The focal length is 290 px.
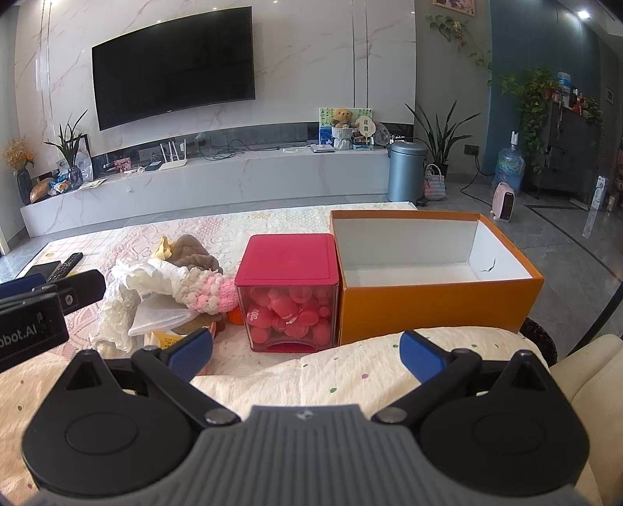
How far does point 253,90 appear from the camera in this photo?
64.24 inches

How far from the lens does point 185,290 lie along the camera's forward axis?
37.3 centimetres

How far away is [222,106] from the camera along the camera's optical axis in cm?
174.2

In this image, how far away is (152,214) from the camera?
1834 millimetres

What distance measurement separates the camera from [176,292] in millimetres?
372

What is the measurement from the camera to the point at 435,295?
1.025 ft

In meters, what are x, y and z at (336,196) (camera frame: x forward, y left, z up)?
(1.928, -0.180, 0.441)

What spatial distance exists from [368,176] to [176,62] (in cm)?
153.6

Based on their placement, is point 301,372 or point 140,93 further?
point 140,93

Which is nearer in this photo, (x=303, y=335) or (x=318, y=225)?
(x=303, y=335)

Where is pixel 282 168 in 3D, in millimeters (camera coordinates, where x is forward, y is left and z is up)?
(1803, 173, 603)

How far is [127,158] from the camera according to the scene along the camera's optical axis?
1819 millimetres

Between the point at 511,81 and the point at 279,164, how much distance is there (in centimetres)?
203.8

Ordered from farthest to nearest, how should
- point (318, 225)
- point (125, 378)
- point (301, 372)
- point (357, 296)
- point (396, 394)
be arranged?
point (318, 225)
point (357, 296)
point (301, 372)
point (396, 394)
point (125, 378)

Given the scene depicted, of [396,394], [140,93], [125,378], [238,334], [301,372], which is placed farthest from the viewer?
[140,93]

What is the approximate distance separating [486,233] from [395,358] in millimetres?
366

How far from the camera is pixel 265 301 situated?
33.7cm

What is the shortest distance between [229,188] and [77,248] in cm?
127.5

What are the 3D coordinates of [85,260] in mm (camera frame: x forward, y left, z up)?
(592, 582, 5)

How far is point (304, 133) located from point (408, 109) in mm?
812

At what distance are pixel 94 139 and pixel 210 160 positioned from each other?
1074 mm

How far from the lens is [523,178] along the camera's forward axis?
2.099 m

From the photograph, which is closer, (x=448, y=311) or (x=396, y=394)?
(x=396, y=394)
